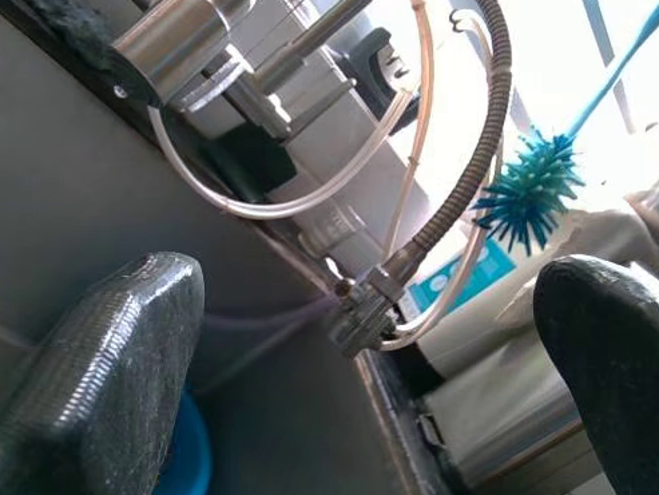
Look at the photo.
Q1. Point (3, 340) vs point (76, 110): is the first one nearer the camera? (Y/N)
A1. N.

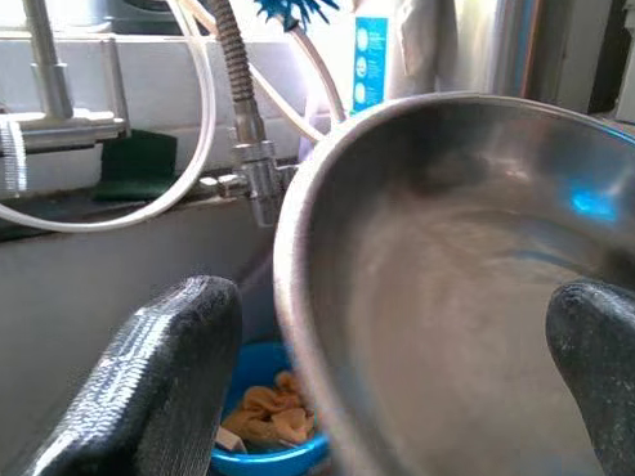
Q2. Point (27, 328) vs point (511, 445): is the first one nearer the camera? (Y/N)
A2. N.

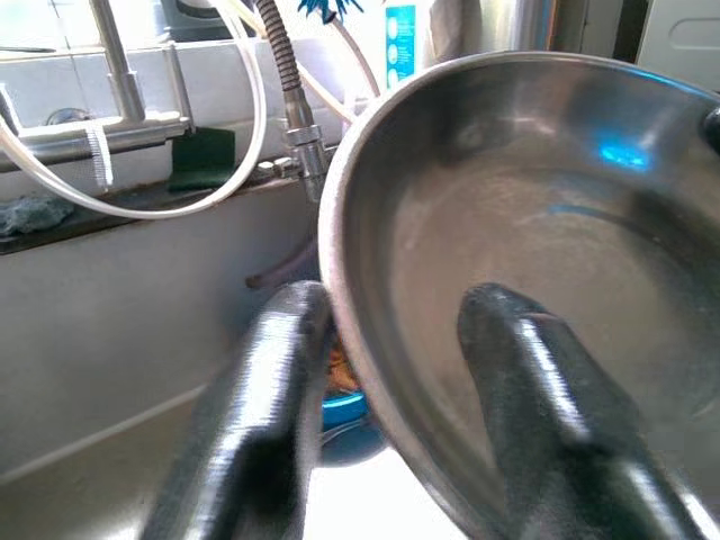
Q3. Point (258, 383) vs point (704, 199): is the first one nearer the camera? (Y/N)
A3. Y.

